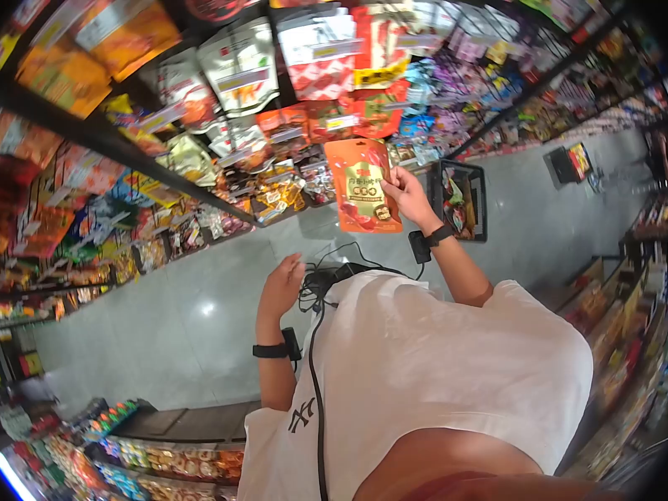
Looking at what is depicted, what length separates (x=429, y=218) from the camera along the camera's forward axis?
0.46m

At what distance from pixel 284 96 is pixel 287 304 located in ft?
1.80

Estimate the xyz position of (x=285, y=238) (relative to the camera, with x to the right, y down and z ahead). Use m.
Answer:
(-0.284, -0.073, 1.485)

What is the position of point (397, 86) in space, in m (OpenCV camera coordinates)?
(0.205, -0.513, 0.668)

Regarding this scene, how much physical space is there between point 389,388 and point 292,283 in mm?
297

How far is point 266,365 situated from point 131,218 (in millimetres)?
922

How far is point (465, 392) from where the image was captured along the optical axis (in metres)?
0.18

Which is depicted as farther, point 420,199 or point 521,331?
point 420,199

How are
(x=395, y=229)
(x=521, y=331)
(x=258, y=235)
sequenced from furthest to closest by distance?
(x=258, y=235) > (x=395, y=229) > (x=521, y=331)

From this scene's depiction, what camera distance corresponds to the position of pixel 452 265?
0.44 metres

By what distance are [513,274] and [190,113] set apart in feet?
6.36

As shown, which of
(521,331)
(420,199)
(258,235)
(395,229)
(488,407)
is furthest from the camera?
(258,235)

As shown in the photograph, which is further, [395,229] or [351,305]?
[395,229]

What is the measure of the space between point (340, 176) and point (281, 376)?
0.42 meters

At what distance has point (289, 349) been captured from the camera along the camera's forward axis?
0.47 m

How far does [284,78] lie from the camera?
0.56 metres

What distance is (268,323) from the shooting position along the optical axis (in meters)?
0.44

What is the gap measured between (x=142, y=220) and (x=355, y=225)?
100.8 centimetres

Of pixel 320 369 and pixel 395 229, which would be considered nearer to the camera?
pixel 320 369

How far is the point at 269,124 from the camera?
2.241 ft

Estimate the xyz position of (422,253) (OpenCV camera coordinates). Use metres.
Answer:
(0.184, 0.006, 0.510)

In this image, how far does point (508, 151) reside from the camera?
127.4 cm

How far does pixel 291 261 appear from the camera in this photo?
526 millimetres
